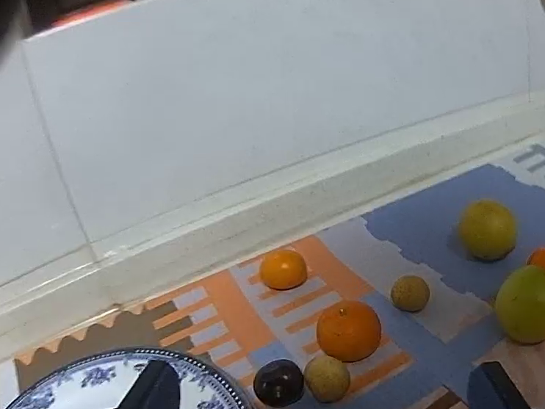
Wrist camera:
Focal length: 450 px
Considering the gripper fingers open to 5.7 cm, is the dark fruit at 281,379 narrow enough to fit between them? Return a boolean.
True
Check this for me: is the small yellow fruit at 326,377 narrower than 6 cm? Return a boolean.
True
